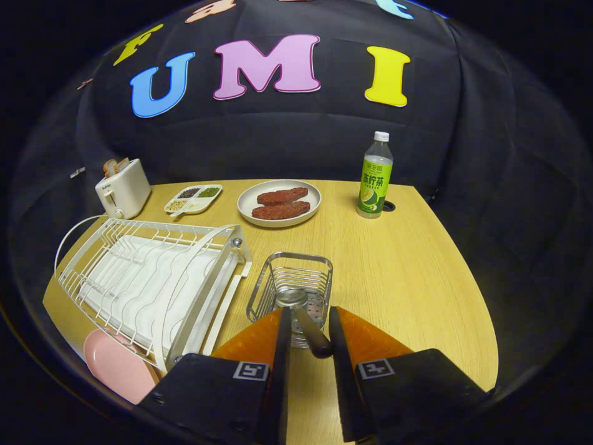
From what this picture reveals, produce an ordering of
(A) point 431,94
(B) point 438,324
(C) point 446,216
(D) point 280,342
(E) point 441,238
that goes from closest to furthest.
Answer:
(D) point 280,342 → (B) point 438,324 → (E) point 441,238 → (A) point 431,94 → (C) point 446,216

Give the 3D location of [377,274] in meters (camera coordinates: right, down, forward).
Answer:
(0.132, 0.098, 0.305)

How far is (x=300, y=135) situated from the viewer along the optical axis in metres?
0.630

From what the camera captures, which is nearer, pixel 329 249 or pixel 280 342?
pixel 280 342

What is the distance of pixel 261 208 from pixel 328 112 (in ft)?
1.420

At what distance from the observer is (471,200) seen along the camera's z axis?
1.860 ft

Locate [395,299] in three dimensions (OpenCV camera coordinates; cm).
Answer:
(14.7, 13.3, 26.0)

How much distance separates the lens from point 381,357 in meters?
0.070

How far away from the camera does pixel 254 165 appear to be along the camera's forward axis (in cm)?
70.3

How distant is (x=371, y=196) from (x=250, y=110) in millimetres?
512

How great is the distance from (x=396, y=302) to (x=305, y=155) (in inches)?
23.35

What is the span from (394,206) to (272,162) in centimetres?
44.4

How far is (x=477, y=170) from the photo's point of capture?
51.3 centimetres

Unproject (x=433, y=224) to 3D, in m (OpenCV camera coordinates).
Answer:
(0.319, 0.004, 0.401)

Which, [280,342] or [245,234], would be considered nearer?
[280,342]

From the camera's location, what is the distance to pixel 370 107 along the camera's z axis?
552 millimetres

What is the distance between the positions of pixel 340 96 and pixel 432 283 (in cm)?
65.1

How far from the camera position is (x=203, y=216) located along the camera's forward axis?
48.0 cm

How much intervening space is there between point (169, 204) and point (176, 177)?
0.917 ft

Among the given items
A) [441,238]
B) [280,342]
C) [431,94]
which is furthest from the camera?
[431,94]

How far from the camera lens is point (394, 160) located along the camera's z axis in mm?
671

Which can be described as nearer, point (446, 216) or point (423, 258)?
point (423, 258)

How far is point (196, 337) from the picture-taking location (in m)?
0.208
